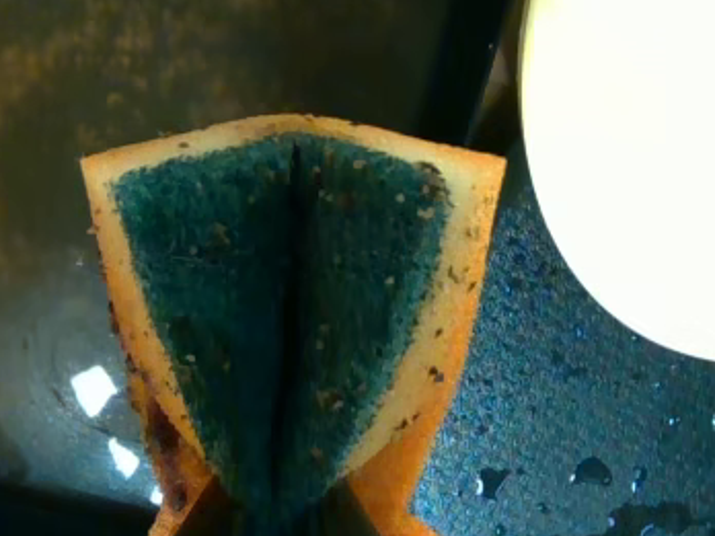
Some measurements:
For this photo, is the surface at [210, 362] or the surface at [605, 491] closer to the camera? The surface at [210, 362] is nearer.
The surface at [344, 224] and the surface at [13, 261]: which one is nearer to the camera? Closer: the surface at [344, 224]
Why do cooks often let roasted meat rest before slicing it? Resting helps the meat hold on to its juices when it is cut.
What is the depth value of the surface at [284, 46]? About 190 mm from the camera.
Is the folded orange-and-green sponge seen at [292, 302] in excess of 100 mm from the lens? no
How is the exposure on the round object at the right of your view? It is overexposed, appearing as nearly featureless bright white.
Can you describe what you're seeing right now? A folded orange and dark green sponge dotted with brown crumbs is in front of a dark, partly wet surface, with a bright white round object on the right.
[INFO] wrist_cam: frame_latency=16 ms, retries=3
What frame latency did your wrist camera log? 16 ms
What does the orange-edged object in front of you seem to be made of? Sponge with a scouring pad
